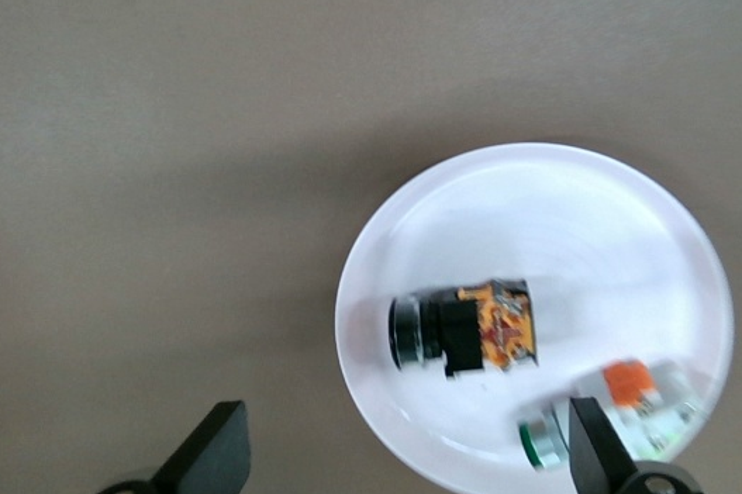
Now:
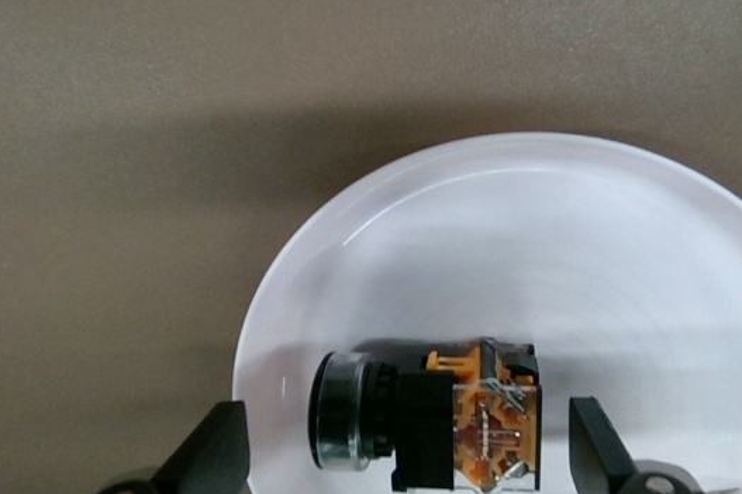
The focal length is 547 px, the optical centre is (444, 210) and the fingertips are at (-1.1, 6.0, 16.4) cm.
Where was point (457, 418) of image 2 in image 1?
[481, 323]
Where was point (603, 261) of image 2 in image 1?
[563, 219]
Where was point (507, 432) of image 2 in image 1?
[513, 329]
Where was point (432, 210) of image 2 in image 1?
[451, 199]
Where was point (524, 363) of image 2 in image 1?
[520, 288]
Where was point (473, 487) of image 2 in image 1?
[496, 367]
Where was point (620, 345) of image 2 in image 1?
[581, 272]
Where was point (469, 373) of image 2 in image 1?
[485, 297]
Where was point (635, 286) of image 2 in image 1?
[585, 233]
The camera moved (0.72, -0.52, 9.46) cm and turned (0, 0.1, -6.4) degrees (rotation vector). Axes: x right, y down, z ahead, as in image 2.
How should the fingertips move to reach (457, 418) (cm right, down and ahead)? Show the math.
In image 1: (481, 323)
Lens distortion: small
With the camera's turn undone = (481, 323) rotated by (0, -0.1, 6.4) degrees = (467, 326)
Parallax in y = 326 − 418 = -92 px
Pixels from centre = 326 − 210 = 116 px
Depth = (focal length × move down − pixels from centre × move ahead) ÷ parallax = (547 × (-0.52) − 116 × 9.46) ÷ (-92) = (-284.44 − 1097.36) ÷ (-92) = -1381.8 ÷ (-92) = 15.0 cm
Right of the camera = (x − centre x) × depth ÷ focal length = (457 − 444) × 15.0 ÷ 547 = 0.4 cm
Down from the camera = (y − centre y) × depth ÷ focal length = (418 − 210) × 15.0 ÷ 547 = 5.7 cm
Offset = (right, down, depth) − fingertips = (0.4, 5.7, 15.0) − (-1.1, 6.0, 16.4) = (1.5, -0.3, -1.4) cm
Would the fingertips close on that exact spot? yes
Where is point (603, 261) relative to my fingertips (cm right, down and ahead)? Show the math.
In image 1: (563, 219)
Lens distortion: small
With the camera's turn undone = (563, 219) rotated by (0, -0.1, 6.4) degrees = (560, 232)
Parallax in x = 560 − 603 = -43 px
Pixels from centre = 560 − 444 = 116 px
Depth = (focal length × move right − pixels from centre × move ahead) ÷ parallax = (547 × 0.72 − 116 × 9.46) ÷ (-43) = (393.84 − 1097.36) ÷ (-43) = -703.52 ÷ (-43) = 16.4 cm
Right of the camera = (x − centre x) × depth ÷ focal length = (603 − 444) × 16.4 ÷ 547 = 4.8 cm
Down from the camera = (y − centre y) × depth ÷ focal length = (261 − 210) × 16.4 ÷ 547 = 1.5 cm
Offset = (right, down, depth) − fingertips = (4.8, 1.5, 16.4) − (-1.1, 6.0, 16.4) = (5.9, -4.5, 0.0) cm
Would the fingertips close on that exact spot? no
